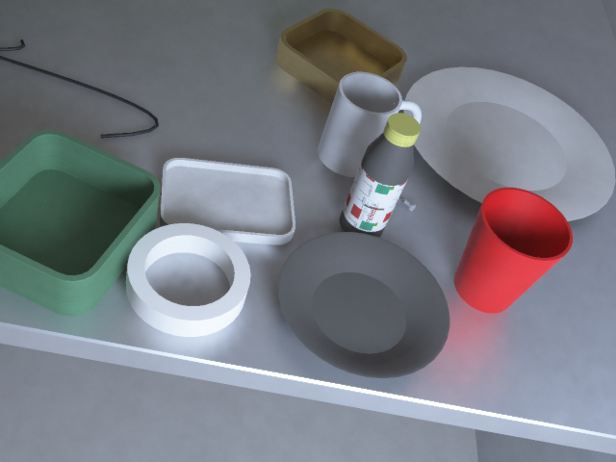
| the cup at x=501, y=267 observed depth | 66.7 cm |
| the spot at x=387, y=429 → the cup at x=501, y=267 length | 110.3 cm |
| nearest to cam (the spot at x=38, y=135|the spot at x=553, y=192) | The spot at x=38, y=135 |
| depth to the spot at x=186, y=172 | 74.9 cm |
| distance from camera to the mug at x=357, y=122 | 75.3 cm |
| the tray at x=69, y=220 depth | 67.6 cm |
